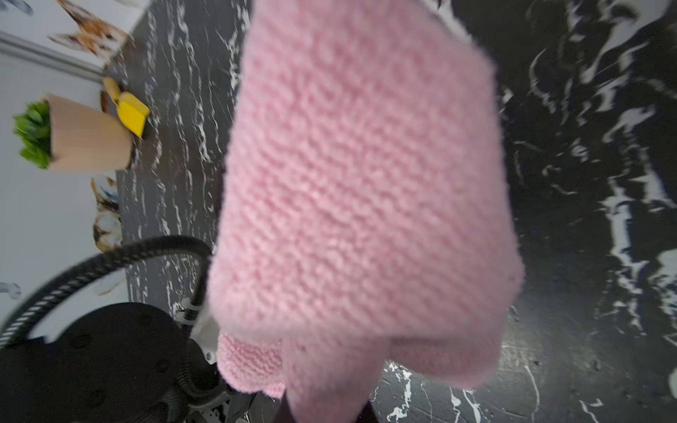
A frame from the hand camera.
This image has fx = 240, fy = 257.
The pink knit cloth seen at (366,183) is at a depth of 0.046 m.
The pink knit cloth seen at (366,183) and pixel (120,157) are 0.676 m apart.
The depth at pixel (256,264) is 0.050 m.
